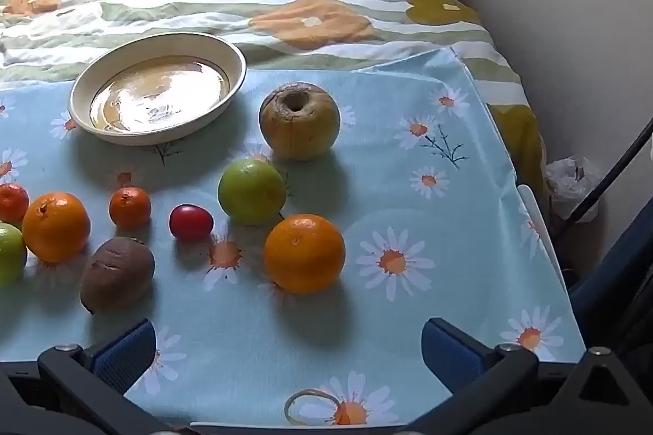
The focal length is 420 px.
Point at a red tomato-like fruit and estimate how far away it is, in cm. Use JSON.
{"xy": [191, 224], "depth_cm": 31.6}
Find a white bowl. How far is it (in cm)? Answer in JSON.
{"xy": [207, 47], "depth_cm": 46.2}
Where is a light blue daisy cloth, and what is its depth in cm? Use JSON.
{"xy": [415, 183], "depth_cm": 37.0}
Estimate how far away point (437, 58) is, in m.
0.48
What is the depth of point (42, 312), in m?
0.29
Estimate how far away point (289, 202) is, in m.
0.35
